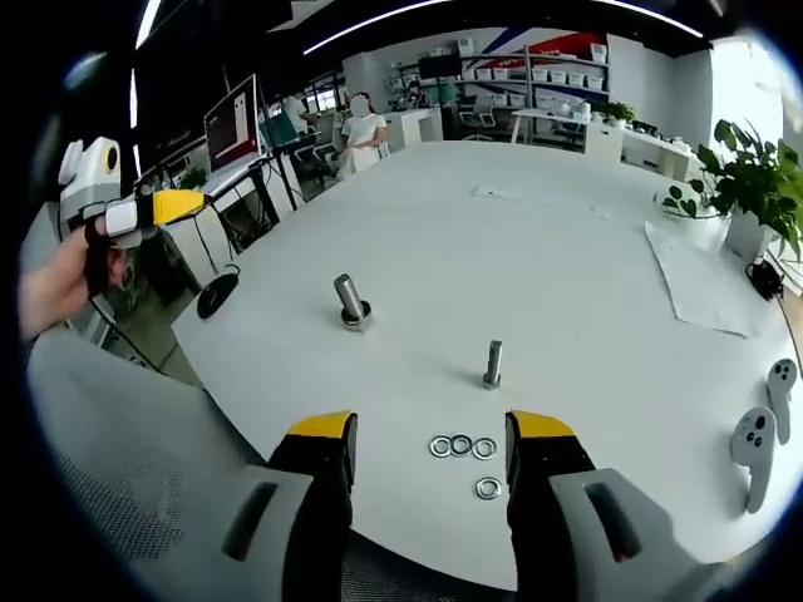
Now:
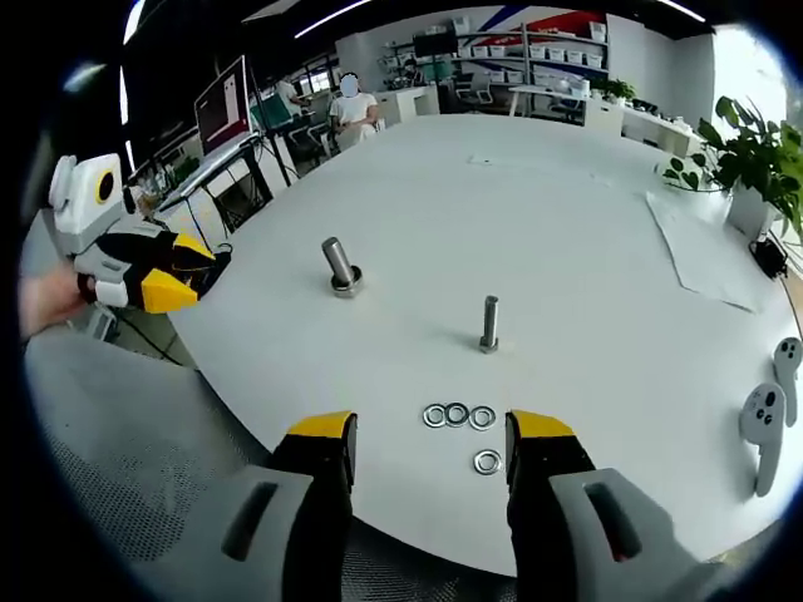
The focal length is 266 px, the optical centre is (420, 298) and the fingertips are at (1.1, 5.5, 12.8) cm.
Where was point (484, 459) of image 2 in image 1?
[486, 485]
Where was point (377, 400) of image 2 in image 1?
[385, 431]
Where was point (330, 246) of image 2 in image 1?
[342, 283]
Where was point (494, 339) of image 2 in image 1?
[497, 376]
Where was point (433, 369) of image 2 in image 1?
[439, 403]
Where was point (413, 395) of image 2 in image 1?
[420, 428]
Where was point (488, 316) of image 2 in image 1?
[492, 357]
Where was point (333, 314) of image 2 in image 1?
[342, 346]
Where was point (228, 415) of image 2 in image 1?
[234, 433]
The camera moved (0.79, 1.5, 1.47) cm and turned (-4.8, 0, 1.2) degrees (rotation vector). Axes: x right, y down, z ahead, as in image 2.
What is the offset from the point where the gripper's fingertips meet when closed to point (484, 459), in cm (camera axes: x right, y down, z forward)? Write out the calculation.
Same point in image 1: (486, 485)
Lens distortion: too large to triangulate
Depth by eye: about 15.8 cm
Right of the camera: about 4.5 cm
Down from the camera: about 11.3 cm
From the fingertips = (right, down, depth) - fingertips = (4.5, 11.3, 15.8) - (1.1, 5.5, 12.8) = (3.4, 5.8, 3.0) cm
Between the fingers? no
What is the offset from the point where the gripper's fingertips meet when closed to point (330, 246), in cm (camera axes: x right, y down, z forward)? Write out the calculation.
Same point in image 1: (342, 283)
Lens distortion: too large to triangulate
Depth by eye: about 24.2 cm
Right of the camera: about -8.7 cm
Down from the camera: about -5.0 cm
From the fingertips = (right, down, depth) - fingertips = (-8.7, -5.0, 24.2) - (1.1, 5.5, 12.8) = (-9.8, -10.5, 11.4) cm
Between the fingers? no
